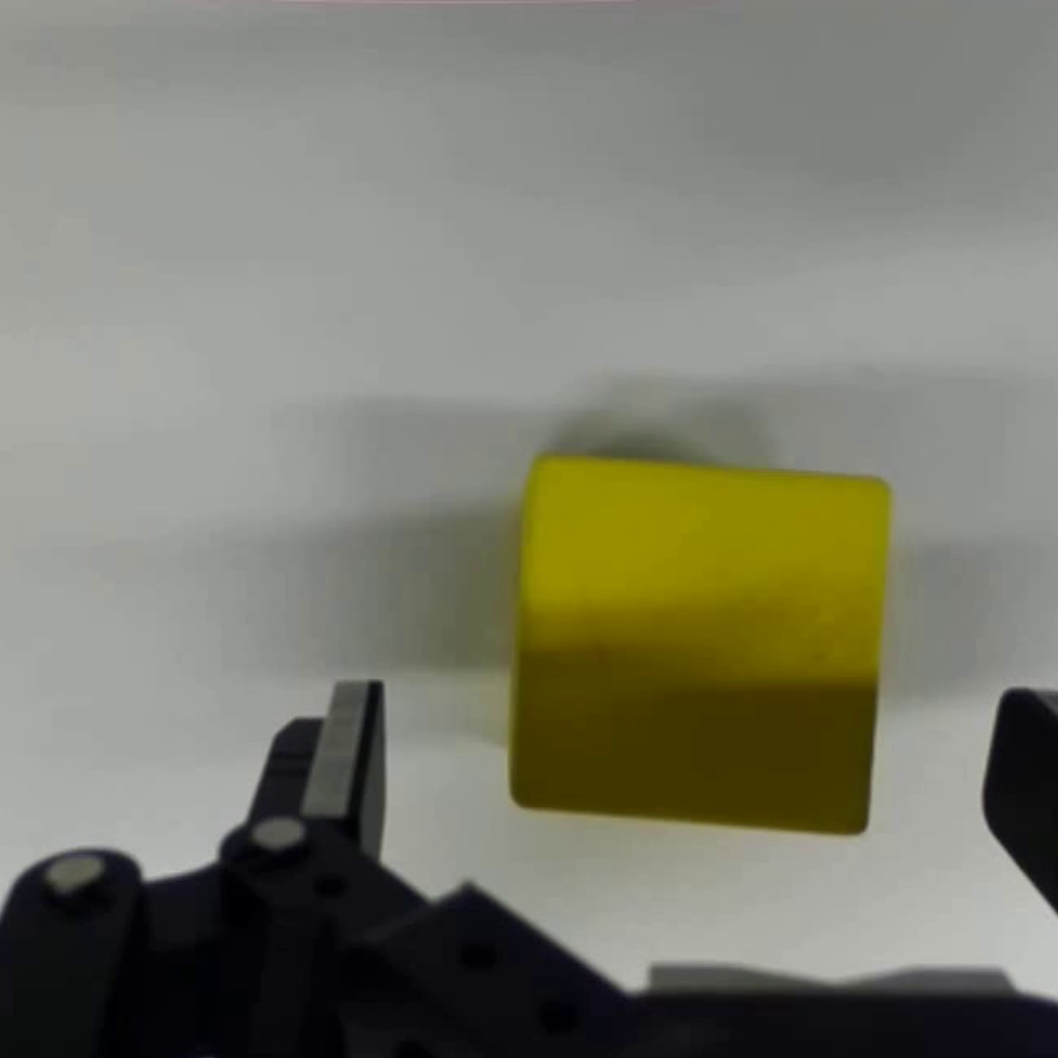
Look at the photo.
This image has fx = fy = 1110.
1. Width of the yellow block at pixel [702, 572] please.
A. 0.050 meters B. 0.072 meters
A. 0.050 meters
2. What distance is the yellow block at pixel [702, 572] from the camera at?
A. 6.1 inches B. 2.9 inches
A. 6.1 inches
